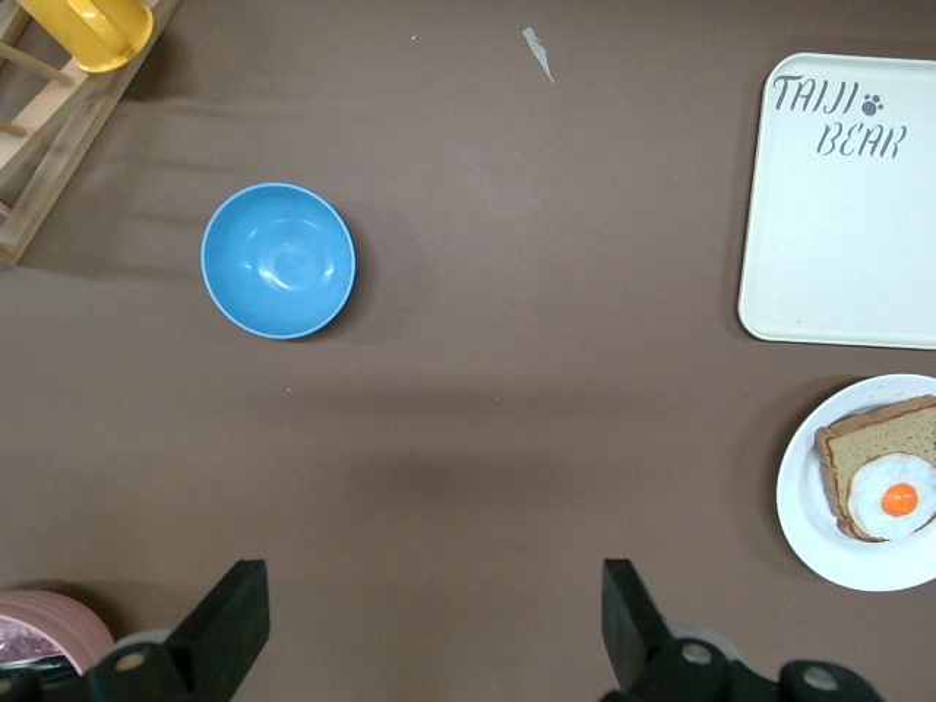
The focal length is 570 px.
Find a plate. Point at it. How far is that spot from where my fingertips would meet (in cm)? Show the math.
Where the fingertips would meet: pixel (437, 571), depth ≈ 16.4 cm
Plate: pixel (840, 249), depth ≈ 54.4 cm
Forward = object depth - fingertip depth = 54.4 - 16.4 = 38.0 cm
Right of the fingertips ≈ 36.6 cm
Down from the fingertips ≈ -16.7 cm
Total distance = sqrt(forward^2 + right^2 + down^2) = sqrt(38.0^2 + 36.6^2 + (-16.7)^2) = 55.3 cm
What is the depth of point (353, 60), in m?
0.517
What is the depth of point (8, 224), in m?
0.518
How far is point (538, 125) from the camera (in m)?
0.526
